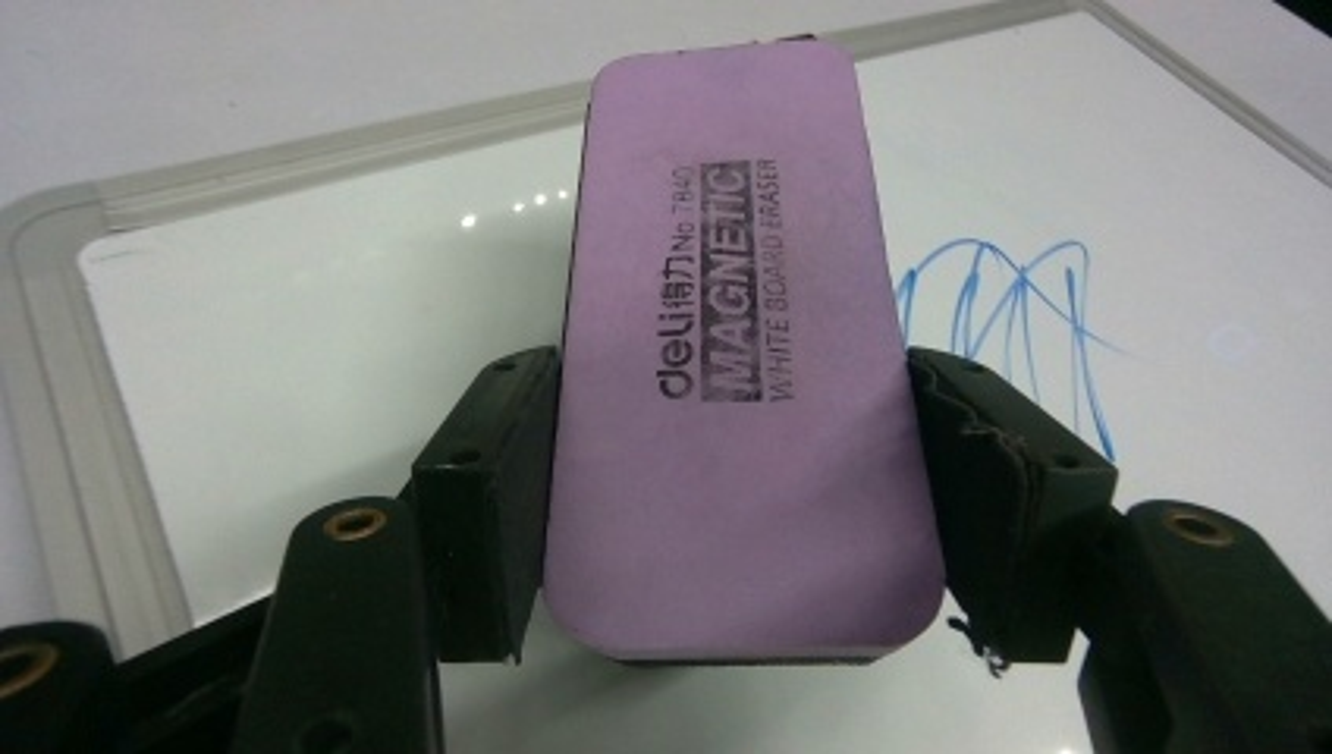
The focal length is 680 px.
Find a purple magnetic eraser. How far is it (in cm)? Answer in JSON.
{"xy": [742, 545], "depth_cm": 8.0}
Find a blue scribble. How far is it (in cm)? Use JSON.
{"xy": [1006, 290], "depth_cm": 21.1}
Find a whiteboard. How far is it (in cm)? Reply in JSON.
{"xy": [306, 312], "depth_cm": 15.7}
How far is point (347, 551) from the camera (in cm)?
6.3
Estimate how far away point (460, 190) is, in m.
0.187
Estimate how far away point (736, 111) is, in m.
0.107
